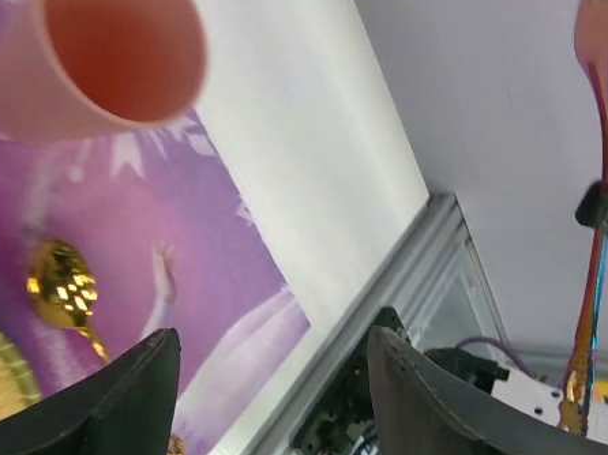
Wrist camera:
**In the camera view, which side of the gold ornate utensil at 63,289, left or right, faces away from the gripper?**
left

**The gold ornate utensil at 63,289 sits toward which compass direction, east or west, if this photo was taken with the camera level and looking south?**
east

